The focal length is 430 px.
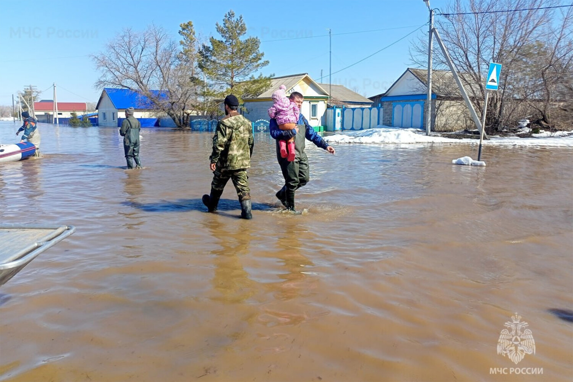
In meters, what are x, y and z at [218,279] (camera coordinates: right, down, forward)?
(-0.62, 0.81, 3.91)

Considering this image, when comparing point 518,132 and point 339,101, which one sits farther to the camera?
point 339,101

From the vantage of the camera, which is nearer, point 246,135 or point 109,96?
point 246,135

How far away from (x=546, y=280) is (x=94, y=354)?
3.77 metres

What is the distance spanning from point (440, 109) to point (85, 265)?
27.5 m

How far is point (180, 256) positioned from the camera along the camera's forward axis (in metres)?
4.54

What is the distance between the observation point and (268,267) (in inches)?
165

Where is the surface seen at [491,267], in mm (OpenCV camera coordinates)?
(2010, 749, 4207)

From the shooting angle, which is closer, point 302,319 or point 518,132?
point 302,319

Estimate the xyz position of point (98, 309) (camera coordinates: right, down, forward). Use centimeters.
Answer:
(-144, 92, 329)

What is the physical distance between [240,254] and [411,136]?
66.1 feet

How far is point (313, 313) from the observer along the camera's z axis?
3246 millimetres

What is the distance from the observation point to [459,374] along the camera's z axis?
2500 millimetres

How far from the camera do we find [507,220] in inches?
236

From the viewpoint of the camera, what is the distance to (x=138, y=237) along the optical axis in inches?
206

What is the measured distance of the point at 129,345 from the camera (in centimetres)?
279

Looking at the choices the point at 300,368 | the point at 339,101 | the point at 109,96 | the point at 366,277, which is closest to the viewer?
the point at 300,368

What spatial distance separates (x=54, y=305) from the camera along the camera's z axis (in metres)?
3.39

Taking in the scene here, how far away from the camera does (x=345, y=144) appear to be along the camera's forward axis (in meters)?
21.9

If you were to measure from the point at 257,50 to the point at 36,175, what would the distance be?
29513 millimetres

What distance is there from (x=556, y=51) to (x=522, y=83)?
7.46 ft

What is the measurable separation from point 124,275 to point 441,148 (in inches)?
673

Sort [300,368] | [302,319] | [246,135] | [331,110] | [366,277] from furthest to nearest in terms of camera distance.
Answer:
[331,110] → [246,135] → [366,277] → [302,319] → [300,368]
